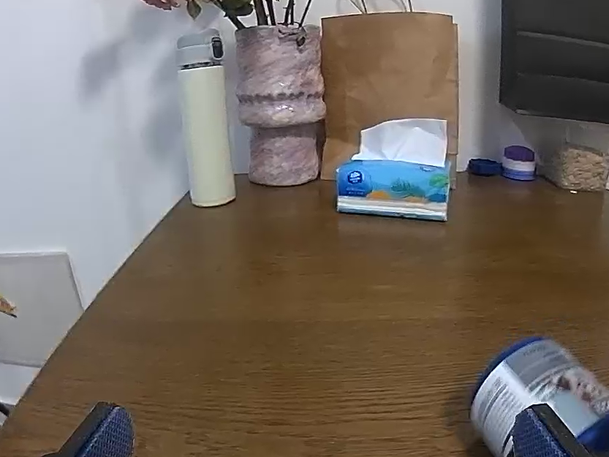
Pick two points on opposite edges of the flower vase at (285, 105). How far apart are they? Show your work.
Physical size ≈ 12.1 cm
Edges: (239, 108), (324, 103)
Size in pixels = √((324 - 239)² + (108 - 103)²) = 85 px
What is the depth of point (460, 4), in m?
0.60
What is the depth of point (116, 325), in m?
0.34
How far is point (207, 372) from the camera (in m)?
0.29
